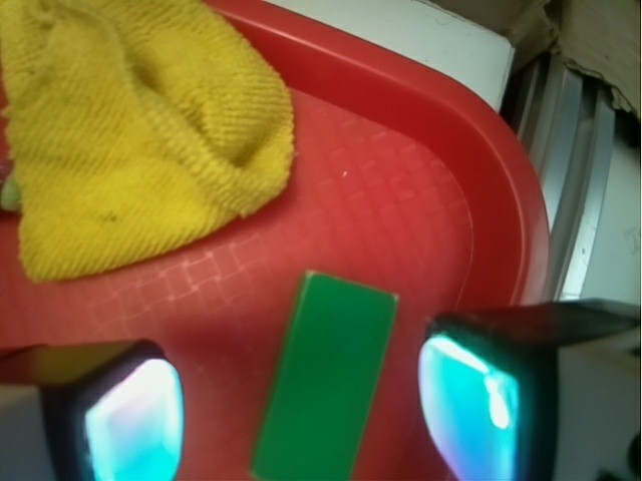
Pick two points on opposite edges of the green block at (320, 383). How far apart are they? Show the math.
Real size: about 2.9 cm
Endpoints: (278, 372), (372, 398)
Size in the image = sqrt((372 - 278)^2 + (398 - 372)^2) = 98 px
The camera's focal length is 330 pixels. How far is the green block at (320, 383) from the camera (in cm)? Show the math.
Distance from the camera = focal length * real size / size in the image = 330 * 2.9 / 98 = 9.8 cm
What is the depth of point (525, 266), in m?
0.10
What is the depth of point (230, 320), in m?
0.11
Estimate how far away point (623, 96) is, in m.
0.12
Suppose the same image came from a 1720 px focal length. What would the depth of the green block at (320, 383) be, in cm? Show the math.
Distance from the camera = focal length * real size / size in the image = 1720 * 2.9 / 98 = 50.9 cm
